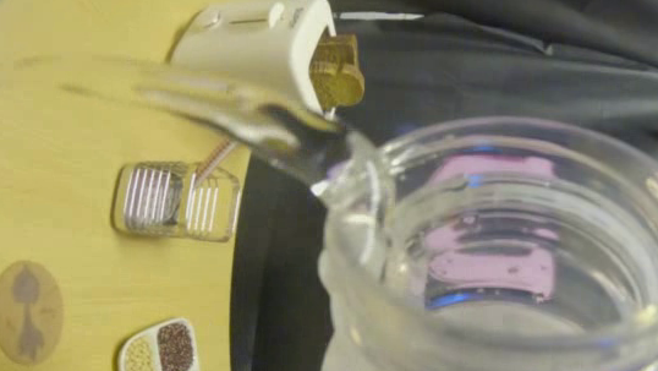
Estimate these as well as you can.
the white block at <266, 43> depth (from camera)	40 centimetres
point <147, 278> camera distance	42 centimetres
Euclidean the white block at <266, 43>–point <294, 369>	61 centimetres
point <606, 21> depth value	73 centimetres
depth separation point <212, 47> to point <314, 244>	35 centimetres
